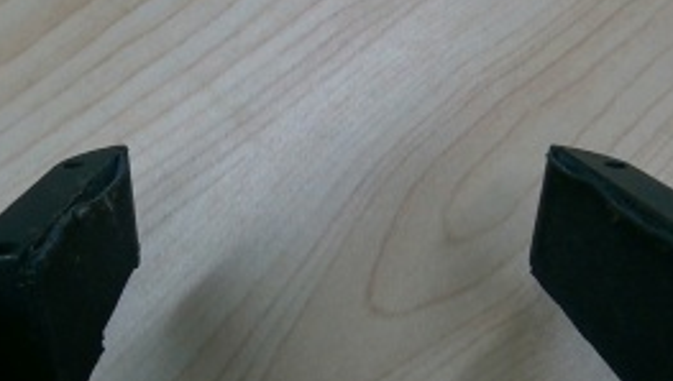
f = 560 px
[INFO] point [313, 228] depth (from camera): 11.8cm
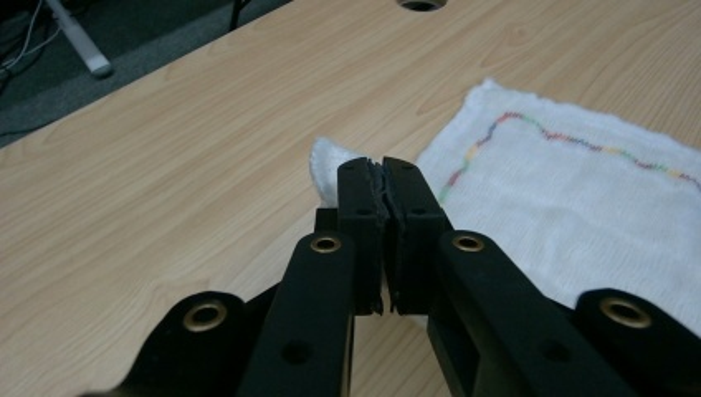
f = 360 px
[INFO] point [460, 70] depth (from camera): 27.9cm
